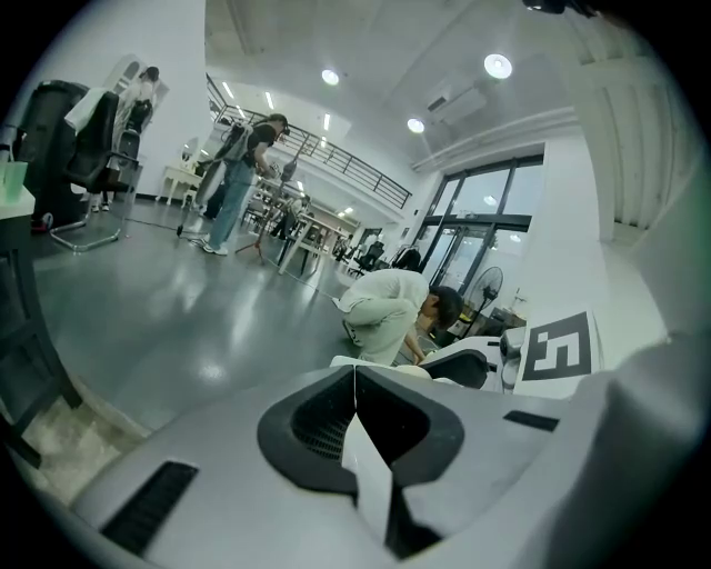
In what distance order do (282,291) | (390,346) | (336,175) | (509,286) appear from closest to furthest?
(390,346) → (282,291) → (509,286) → (336,175)

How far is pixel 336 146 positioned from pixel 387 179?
2.17 m

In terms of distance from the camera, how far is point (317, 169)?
15.798 ft

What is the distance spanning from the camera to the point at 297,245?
70.34 inches

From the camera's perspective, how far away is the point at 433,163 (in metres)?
4.76

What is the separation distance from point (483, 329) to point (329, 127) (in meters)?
7.37

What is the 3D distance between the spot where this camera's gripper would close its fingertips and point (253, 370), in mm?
823

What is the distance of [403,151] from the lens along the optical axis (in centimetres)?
523.5

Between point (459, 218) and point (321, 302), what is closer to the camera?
point (321, 302)

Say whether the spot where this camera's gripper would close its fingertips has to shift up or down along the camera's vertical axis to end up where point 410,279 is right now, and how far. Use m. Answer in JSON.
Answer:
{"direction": "up", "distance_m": 0.070}

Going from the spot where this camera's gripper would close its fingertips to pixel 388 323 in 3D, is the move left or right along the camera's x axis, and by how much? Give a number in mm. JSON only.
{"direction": "right", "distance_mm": 179}

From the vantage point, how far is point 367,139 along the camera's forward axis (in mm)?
5008

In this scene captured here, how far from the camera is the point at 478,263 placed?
294.0 cm

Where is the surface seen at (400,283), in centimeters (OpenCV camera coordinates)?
(26.8, 1.0, 95.8)

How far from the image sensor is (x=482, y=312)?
2.41m

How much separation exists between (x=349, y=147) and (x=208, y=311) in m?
6.57

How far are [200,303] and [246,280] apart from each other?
58.5 cm

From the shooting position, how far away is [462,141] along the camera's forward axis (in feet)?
10.85

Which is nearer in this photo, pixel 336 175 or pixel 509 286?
pixel 509 286

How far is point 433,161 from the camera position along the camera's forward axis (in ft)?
15.20

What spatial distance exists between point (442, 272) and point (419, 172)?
14.856 ft

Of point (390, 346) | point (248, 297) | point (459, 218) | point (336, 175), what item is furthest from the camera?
point (336, 175)

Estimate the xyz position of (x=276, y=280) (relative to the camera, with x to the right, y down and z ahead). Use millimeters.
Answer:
(-851, -18, 1718)

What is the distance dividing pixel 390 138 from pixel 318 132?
8.894 feet

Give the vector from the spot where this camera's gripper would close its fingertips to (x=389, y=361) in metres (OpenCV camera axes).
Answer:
(0.203, 0.431, 0.841)

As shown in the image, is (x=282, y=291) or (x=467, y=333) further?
(x=467, y=333)

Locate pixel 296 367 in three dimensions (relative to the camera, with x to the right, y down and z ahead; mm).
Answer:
(-319, 465, 830)
